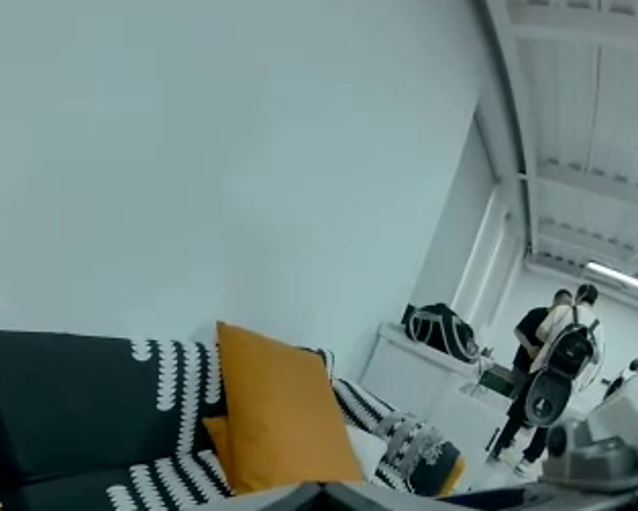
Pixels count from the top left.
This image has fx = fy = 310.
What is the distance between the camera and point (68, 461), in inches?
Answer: Roughly 17.2 in.
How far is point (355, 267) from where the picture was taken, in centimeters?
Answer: Roughly 125.9 cm.
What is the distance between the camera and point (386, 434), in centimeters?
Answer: Around 91.2 cm.
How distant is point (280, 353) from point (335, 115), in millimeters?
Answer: Best guess: 766 mm.
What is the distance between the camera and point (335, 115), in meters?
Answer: About 1.003 m.
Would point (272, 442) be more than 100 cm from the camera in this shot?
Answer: no
